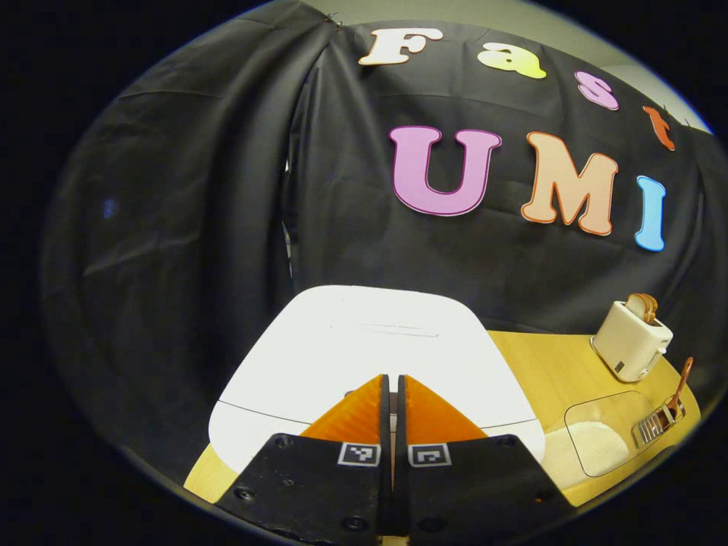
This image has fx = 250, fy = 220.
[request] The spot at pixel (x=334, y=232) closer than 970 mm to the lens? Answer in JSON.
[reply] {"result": true}
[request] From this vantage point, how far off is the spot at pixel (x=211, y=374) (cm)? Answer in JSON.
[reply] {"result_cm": 51.7}
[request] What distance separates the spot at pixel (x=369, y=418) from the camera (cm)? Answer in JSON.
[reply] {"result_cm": 9.3}
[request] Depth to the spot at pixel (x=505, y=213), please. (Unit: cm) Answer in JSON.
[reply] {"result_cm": 52.4}
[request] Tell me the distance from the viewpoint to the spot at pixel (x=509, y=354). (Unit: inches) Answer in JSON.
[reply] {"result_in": 16.7}
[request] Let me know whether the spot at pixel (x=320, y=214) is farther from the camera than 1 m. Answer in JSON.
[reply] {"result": false}
